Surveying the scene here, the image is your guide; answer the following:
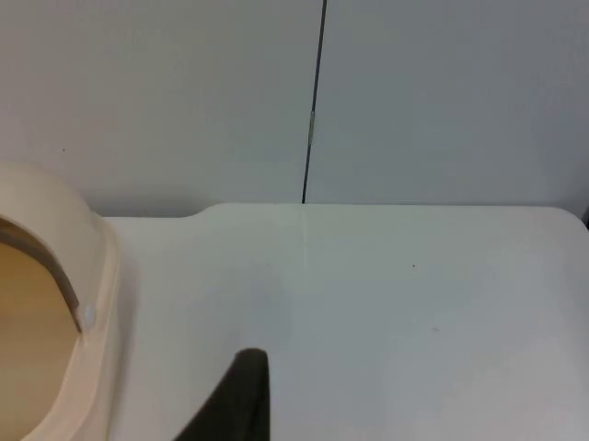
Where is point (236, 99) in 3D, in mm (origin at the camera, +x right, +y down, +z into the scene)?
(-63, -153, 626)

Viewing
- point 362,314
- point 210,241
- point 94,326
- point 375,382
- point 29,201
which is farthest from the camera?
point 210,241

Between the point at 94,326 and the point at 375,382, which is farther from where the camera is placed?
the point at 375,382

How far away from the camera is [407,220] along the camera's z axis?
0.748 meters

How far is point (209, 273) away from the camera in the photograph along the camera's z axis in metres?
0.654

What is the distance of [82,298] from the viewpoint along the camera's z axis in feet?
1.345

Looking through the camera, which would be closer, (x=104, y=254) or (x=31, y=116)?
(x=104, y=254)

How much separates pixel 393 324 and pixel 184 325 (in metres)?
0.227

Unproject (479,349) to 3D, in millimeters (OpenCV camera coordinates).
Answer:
(198, 121, 603)

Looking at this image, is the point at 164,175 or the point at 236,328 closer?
the point at 236,328

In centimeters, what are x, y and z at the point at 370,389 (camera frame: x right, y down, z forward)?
(7.6, 15.2, 55.8)

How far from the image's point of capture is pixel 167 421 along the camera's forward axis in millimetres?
520

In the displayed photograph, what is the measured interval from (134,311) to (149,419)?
128 mm

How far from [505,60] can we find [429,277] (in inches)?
10.11

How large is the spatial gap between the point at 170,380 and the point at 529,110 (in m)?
0.502

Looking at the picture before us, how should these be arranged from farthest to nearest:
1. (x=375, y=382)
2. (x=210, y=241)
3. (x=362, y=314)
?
(x=210, y=241)
(x=362, y=314)
(x=375, y=382)

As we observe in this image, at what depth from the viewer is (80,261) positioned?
41.4 cm

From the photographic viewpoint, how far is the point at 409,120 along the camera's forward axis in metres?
0.660

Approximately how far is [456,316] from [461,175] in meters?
0.201

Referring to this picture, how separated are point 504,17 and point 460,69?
66mm

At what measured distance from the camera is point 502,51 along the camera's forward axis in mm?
599

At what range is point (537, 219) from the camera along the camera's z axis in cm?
76.8

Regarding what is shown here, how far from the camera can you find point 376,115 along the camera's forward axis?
65.1 centimetres
